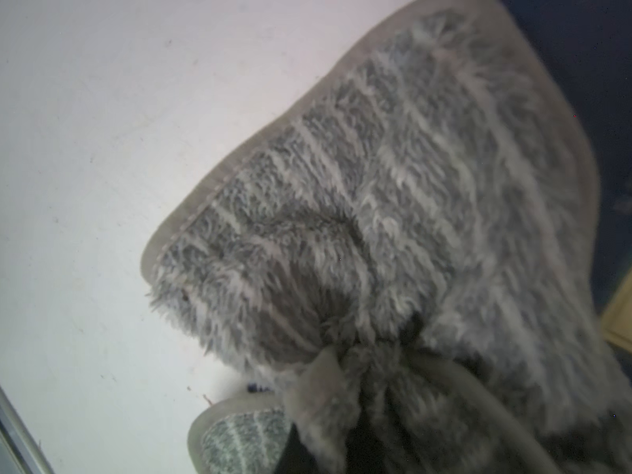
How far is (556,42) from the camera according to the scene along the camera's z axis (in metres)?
0.07

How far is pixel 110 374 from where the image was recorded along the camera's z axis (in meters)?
0.14

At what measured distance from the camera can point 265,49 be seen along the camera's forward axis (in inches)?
4.10

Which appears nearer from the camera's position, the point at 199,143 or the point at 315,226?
the point at 315,226

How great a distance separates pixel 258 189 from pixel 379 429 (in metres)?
0.08

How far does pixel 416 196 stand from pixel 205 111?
9.5cm

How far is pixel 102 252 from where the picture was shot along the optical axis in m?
0.14

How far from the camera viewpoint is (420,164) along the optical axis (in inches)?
2.85

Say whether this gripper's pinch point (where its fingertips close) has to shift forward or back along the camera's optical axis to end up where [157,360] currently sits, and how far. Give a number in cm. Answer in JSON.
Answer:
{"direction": "forward", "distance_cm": 3.8}

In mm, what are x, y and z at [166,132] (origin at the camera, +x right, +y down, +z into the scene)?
(-68, -45, 124)

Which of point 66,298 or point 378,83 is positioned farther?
point 66,298

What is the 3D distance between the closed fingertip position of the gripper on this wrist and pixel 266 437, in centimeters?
3.6

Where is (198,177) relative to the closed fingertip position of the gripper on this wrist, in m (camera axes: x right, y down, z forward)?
(-0.055, -0.075, 0.022)

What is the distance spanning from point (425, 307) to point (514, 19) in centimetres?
8.1

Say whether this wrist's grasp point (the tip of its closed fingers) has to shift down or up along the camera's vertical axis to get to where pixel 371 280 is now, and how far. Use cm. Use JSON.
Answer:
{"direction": "up", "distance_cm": 3.8}

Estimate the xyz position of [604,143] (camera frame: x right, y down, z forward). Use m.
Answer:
(0.082, -0.025, 0.072)

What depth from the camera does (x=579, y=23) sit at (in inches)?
2.85

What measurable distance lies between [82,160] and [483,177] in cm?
18.8

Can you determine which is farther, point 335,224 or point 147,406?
point 147,406

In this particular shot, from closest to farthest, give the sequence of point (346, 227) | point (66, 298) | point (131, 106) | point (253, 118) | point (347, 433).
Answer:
point (347, 433), point (346, 227), point (253, 118), point (131, 106), point (66, 298)

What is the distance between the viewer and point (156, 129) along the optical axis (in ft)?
0.41

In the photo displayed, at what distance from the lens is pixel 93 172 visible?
144 mm

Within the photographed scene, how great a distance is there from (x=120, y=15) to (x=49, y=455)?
9.17 inches

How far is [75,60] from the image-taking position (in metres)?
0.14

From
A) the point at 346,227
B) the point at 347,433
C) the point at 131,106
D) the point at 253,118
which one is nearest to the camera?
the point at 347,433

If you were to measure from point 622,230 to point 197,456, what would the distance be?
6.89 inches

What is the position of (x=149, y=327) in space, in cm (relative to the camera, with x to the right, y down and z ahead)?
(-8.2, 4.2, 13.4)
